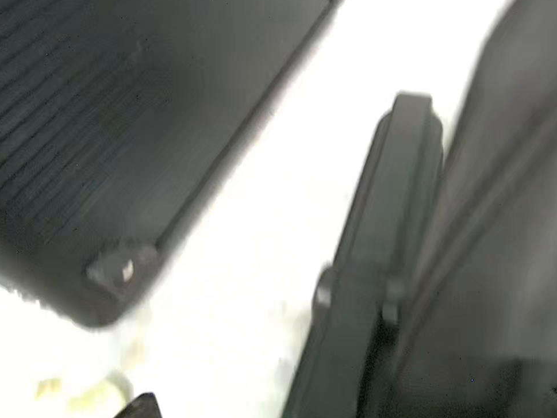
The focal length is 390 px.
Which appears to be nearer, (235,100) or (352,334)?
(352,334)

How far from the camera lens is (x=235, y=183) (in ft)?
0.806

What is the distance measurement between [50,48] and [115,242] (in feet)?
0.251

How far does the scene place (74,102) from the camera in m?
0.147

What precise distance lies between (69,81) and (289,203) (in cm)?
12.1

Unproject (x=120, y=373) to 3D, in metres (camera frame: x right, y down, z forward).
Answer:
(-0.068, 0.069, 0.197)

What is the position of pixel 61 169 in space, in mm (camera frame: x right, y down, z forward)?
(-73, -14, 151)

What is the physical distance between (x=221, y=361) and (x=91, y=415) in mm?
54

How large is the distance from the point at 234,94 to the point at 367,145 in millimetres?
86

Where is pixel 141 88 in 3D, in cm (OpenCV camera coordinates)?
(-5.4, -4.6, 16.8)

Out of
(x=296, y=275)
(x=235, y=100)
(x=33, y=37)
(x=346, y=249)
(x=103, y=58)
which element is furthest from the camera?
(x=235, y=100)

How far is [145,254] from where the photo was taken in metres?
0.197

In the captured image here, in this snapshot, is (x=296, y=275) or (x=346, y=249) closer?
(x=346, y=249)

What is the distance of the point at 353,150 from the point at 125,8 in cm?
14.1

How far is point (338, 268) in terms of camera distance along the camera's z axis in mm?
175

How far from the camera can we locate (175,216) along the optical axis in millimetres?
211

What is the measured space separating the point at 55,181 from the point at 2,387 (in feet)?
0.368

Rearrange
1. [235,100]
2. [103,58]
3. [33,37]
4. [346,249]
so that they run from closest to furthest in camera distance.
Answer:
[33,37] → [103,58] → [346,249] → [235,100]

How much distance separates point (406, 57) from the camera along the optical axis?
0.281 m

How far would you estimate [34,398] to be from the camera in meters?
0.200

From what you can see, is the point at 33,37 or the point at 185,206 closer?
the point at 33,37

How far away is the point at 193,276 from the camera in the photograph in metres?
0.216

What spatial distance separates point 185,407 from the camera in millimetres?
180
